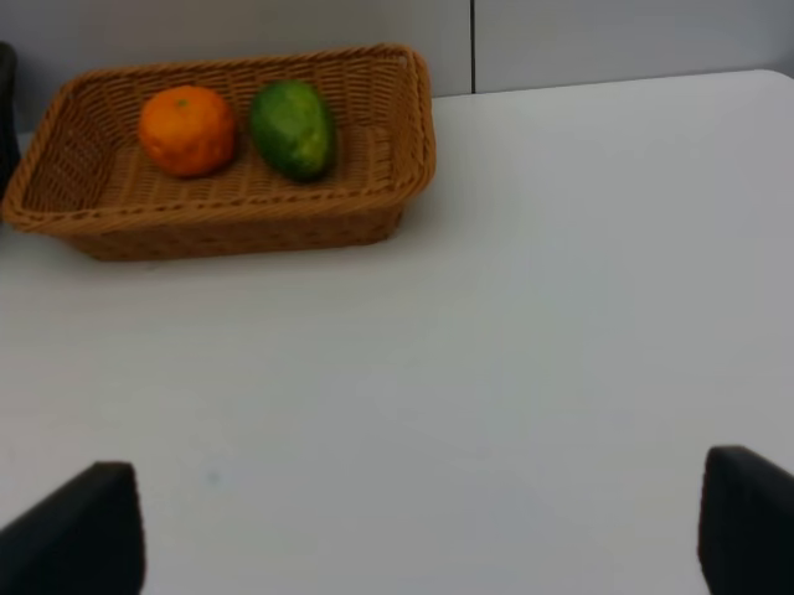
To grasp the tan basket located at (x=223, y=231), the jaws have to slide left.
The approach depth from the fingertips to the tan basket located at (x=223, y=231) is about 0.384 m.
